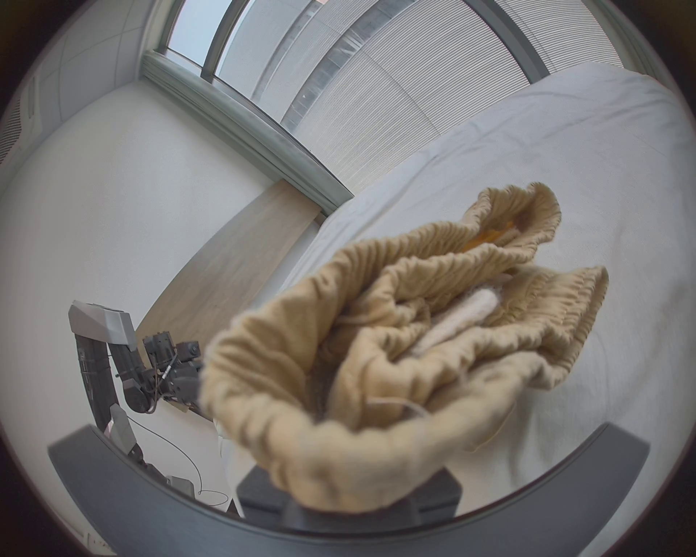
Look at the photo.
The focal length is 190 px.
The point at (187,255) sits 80.5 cm from the camera.
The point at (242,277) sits 92.4 cm from the camera.
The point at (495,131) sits 35.1 cm from the camera.
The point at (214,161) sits 101.8 cm from the camera.
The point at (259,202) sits 110.8 cm from the camera.
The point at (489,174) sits 27.8 cm from the camera.
